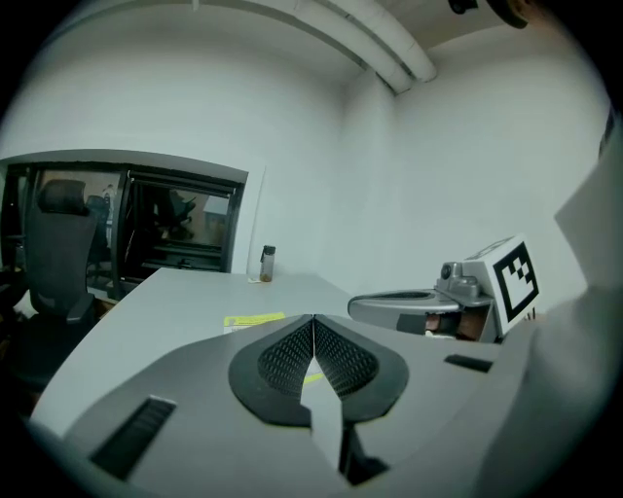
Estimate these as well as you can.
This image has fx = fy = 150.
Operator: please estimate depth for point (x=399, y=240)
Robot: ~29.1 in.
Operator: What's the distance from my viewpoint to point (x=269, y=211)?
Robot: ~34.5 in.
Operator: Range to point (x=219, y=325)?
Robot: ~13.6 in.
